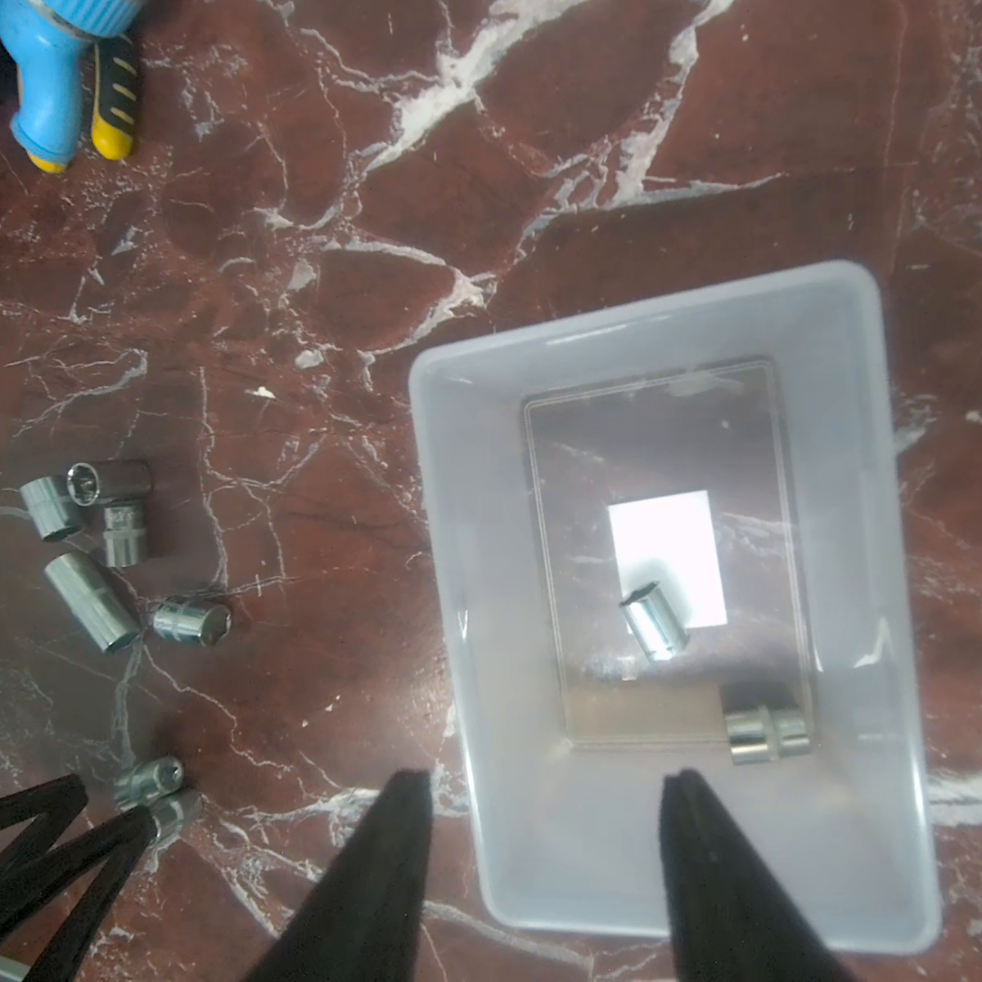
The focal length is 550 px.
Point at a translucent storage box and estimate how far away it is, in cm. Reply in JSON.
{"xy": [662, 441], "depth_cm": 19.8}
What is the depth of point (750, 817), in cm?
17.0
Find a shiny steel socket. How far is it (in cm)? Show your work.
Position in the image: (56, 516)
Opposite edges: (37, 478), (65, 537)
Size in pixels = sqrt((65 - 37)^2 + (537 - 478)^2) = 65 px
Physical size: about 2.8 cm
Distance = focal length * physical size / size in pixels = 550 * 2.8 / 65 = 23.7 cm
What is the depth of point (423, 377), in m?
0.143
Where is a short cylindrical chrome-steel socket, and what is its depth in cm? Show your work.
Position in the image: (73, 574)
Opposite edges: (59, 556), (124, 644)
Size in pixels = sqrt((124 - 59)^2 + (644 - 556)^2) = 109 px
Physical size: about 5.0 cm
Distance = focal length * physical size / size in pixels = 550 * 5.0 / 109 = 25.2 cm
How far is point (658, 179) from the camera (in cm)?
19.3
